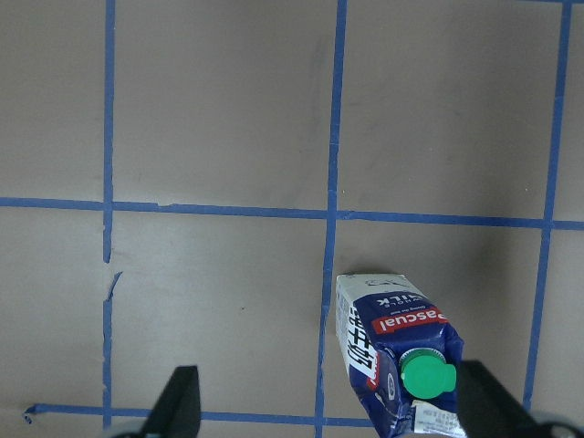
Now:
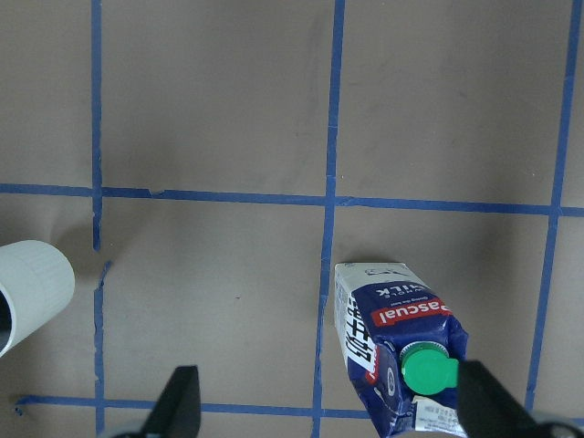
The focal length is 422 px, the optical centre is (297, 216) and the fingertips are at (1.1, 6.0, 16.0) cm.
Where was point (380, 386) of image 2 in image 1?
[380, 391]
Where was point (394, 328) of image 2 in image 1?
[394, 335]
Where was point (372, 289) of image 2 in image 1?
[373, 299]
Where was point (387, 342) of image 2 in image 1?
[387, 349]
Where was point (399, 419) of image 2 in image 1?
[399, 422]
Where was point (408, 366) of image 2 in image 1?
[407, 371]
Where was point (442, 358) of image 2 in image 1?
[439, 363]
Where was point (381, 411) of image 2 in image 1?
[382, 414]
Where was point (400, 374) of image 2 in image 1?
[400, 379]
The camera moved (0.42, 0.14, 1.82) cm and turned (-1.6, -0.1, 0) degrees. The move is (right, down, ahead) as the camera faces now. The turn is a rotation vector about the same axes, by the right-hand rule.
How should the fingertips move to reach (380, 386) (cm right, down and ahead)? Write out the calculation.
Same point in image 1: (380, 391)
Lens distortion: small
Corrected for the turn = (380, 391) rotated by (1.6, 0.1, 0) degrees = (380, 377)
Disparity in y = 377 - 386 = -9 px, too small to triangulate
Depth by eye ≈ 29.8 cm
Right of the camera = (x - centre x) * depth / focal length = (380 - 297) * 29.8 / 422 = 5.9 cm
Down from the camera = (y - centre y) * depth / focal length = (386 - 216) * 29.8 / 422 = 12.0 cm
Offset = (right, down, depth) - fingertips = (5.9, 12.0, 29.8) - (1.1, 6.0, 16.0) = (4.8, 6.0, 13.8) cm
Between the fingers? no
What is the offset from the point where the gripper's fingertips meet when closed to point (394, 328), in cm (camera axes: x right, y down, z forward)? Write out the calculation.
Same point in image 1: (394, 335)
Lens distortion: small
Corrected for the turn = (394, 335) rotated by (1.6, 0.1, 0) degrees = (394, 322)
Disparity in y = 322 - 328 = -6 px, too small to triangulate
Depth by eye ≈ 28.0 cm
Right of the camera = (x - centre x) * depth / focal length = (394 - 297) * 28.0 / 422 = 6.4 cm
Down from the camera = (y - centre y) * depth / focal length = (328 - 216) * 28.0 / 422 = 7.4 cm
Offset = (right, down, depth) - fingertips = (6.4, 7.4, 28.0) - (1.1, 6.0, 16.0) = (5.3, 1.4, 12.0) cm
Between the fingers? no
